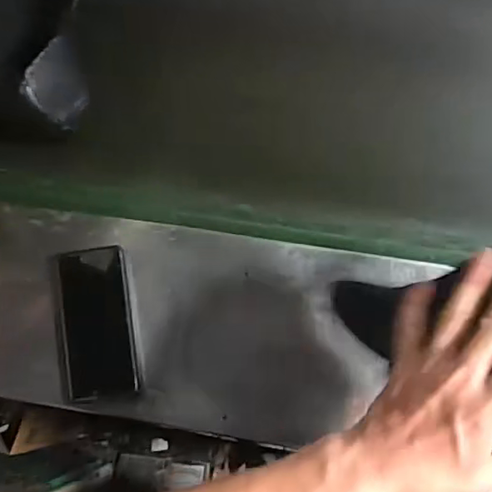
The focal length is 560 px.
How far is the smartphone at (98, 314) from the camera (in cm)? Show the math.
Edges: (84, 249), (104, 399)
True size across the view ≈ 17.0 cm
Size in pixels = √((104 − 84)² + (399 − 249)²) = 151 px
Distance = focal length × true size ÷ size in pixels = 560 × 17.0 ÷ 151 = 63.0 cm
